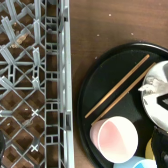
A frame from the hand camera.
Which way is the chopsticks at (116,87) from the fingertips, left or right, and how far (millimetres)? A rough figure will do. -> right by 91
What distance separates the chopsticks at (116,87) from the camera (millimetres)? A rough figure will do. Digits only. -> 373
